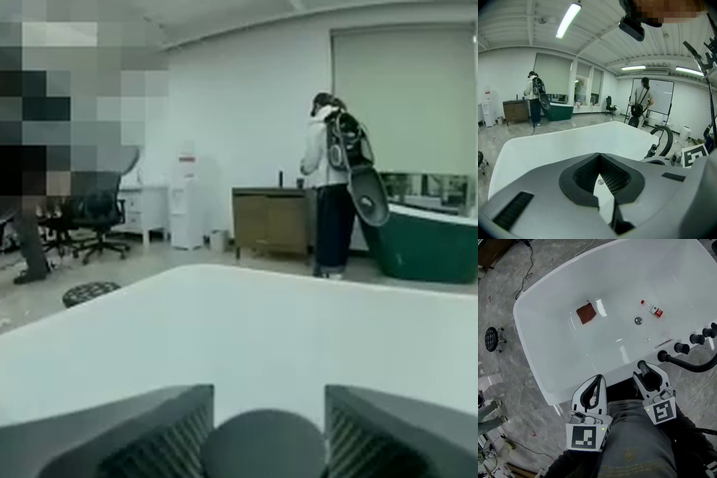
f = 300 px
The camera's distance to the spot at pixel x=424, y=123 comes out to 8.6 feet.
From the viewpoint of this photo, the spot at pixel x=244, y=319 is 2.6 feet away.
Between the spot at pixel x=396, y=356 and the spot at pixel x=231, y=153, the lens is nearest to the spot at pixel x=396, y=356.
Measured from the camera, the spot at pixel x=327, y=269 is 7.5 feet away.
